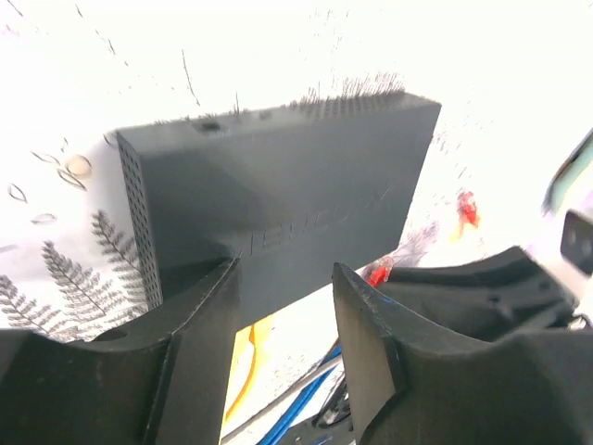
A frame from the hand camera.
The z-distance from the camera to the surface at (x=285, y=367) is 285 millimetres.
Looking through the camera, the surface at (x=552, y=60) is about 312 millimetres away.
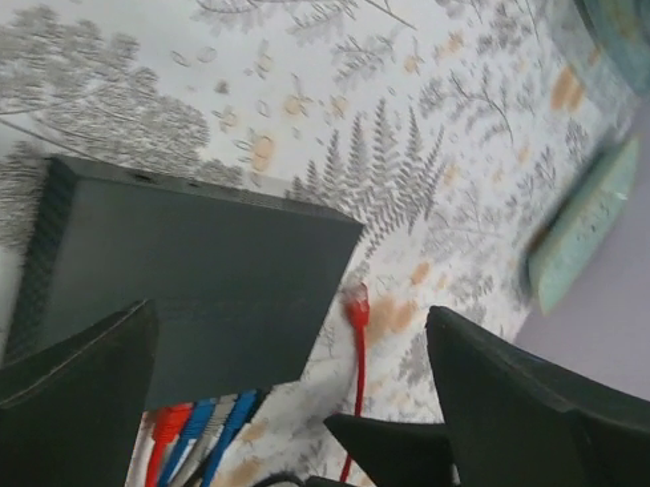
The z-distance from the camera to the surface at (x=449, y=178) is 383 millimetres.
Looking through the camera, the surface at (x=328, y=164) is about 279 millimetres away.
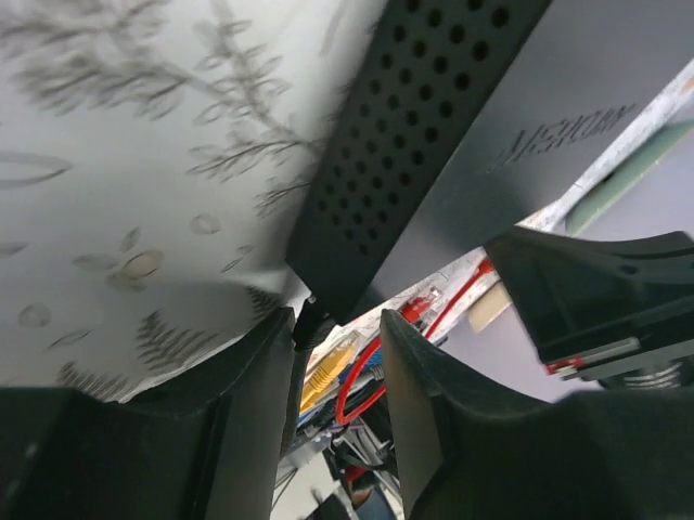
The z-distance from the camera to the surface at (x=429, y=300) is 315 millimetres.
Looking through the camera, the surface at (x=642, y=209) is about 670 millimetres away.
